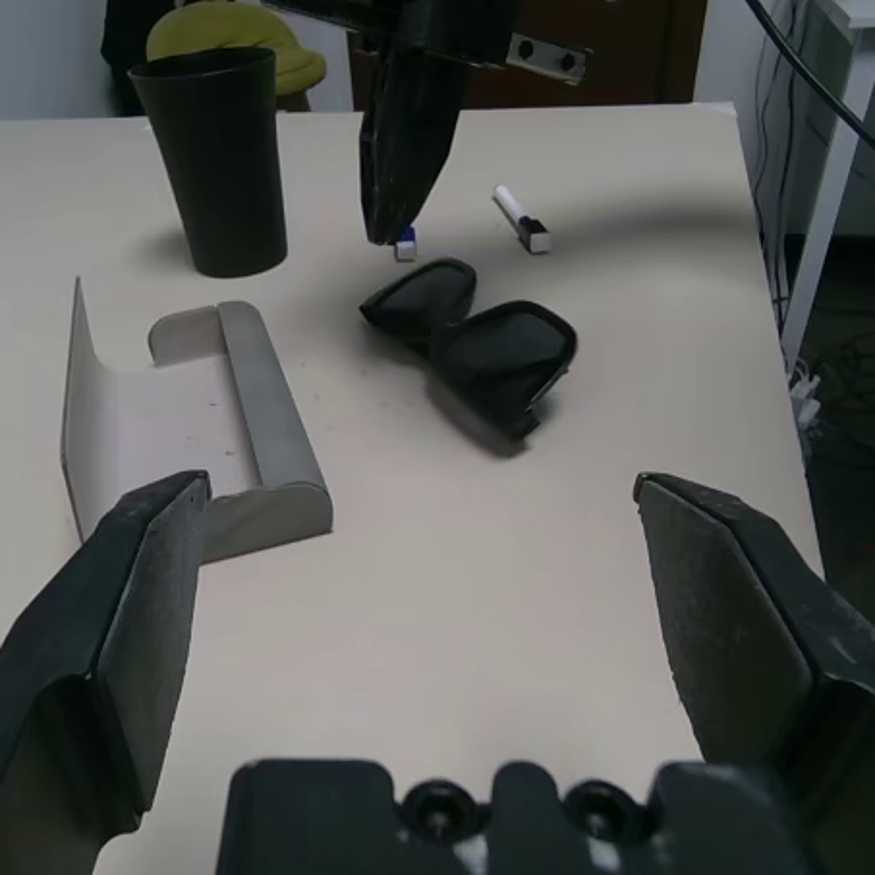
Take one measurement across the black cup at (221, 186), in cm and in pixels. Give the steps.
Physical size ~ 13.3 cm
Edges: (199, 52), (236, 275)
Size in pixels = sqrt((236 - 199)**2 + (275 - 52)**2) = 226 px
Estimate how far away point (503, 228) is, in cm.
48.7
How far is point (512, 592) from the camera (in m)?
0.239
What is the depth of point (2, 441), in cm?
33.9
